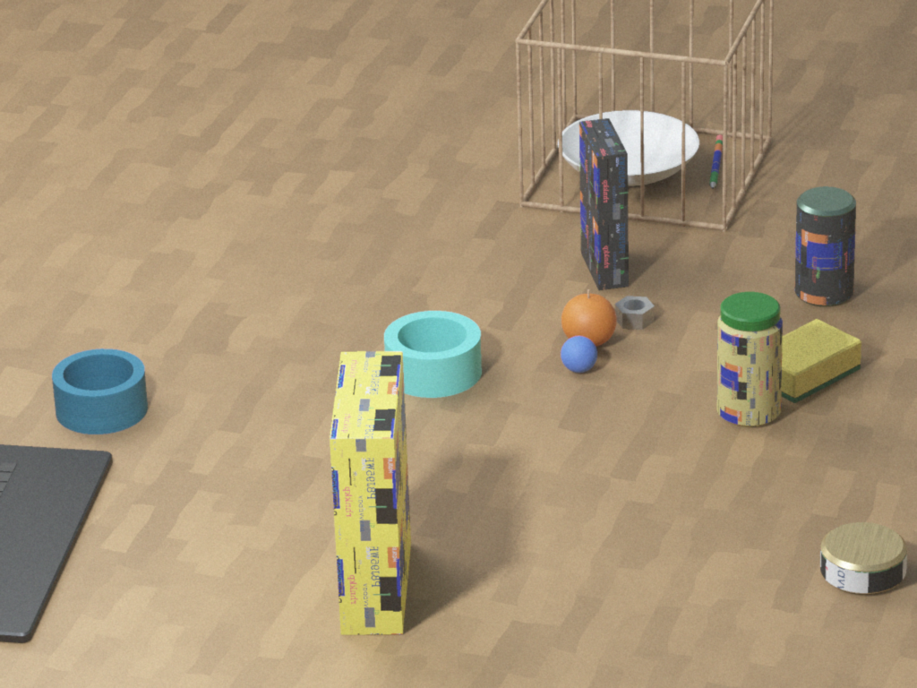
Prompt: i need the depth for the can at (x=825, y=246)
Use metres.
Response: 3.96

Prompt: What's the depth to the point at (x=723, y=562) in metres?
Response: 3.57

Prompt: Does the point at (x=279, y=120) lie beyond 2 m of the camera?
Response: Yes.

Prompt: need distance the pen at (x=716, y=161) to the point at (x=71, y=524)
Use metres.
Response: 1.04

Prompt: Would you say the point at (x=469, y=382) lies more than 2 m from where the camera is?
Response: Yes.

